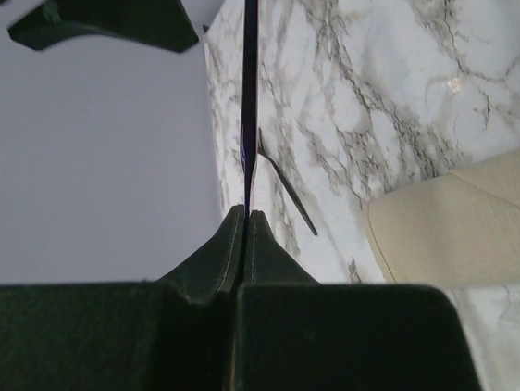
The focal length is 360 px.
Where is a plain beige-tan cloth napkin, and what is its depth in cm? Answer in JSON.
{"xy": [477, 224], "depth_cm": 25.7}
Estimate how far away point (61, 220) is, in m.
0.57
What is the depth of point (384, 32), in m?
0.38
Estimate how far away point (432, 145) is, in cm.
32.2
